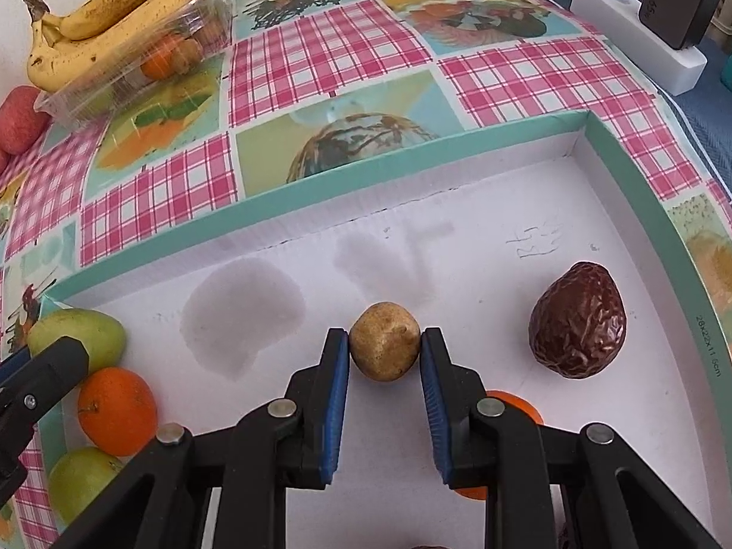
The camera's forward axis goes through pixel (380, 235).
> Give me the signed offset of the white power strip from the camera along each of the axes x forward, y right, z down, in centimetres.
(17.5, 18.1, -14.9)
